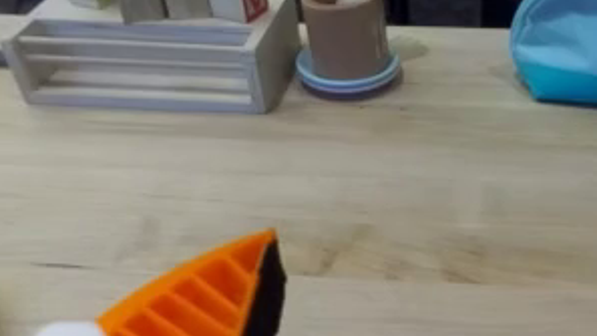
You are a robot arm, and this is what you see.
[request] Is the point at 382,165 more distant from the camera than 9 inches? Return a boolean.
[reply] True
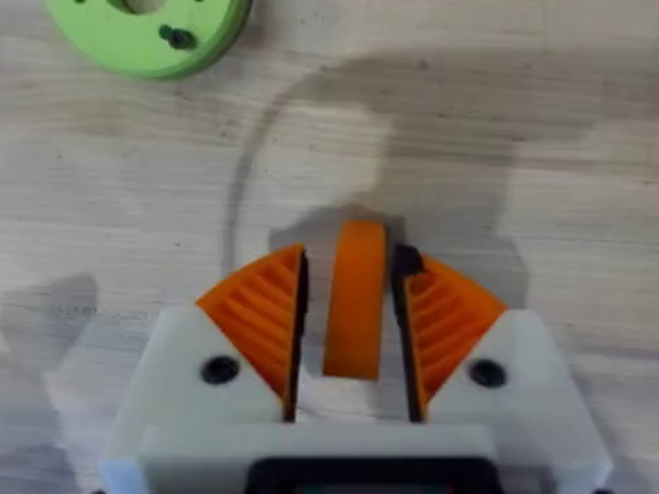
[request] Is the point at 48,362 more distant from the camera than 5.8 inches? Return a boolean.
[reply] True
